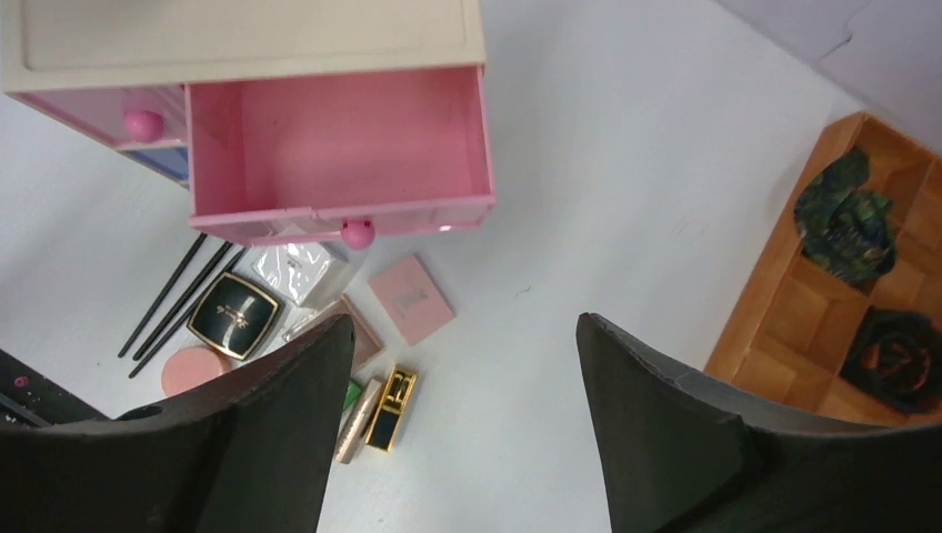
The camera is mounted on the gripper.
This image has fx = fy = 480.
- distance left right from fingers to the black compact at (x=237, y=310)?
a: right: 21 cm
b: left: 21 cm
- b
- How far is the black compact at (x=237, y=310) beyond where the jaws currently end, along the gripper axis?
a: 26 cm
b: 16 cm
- b
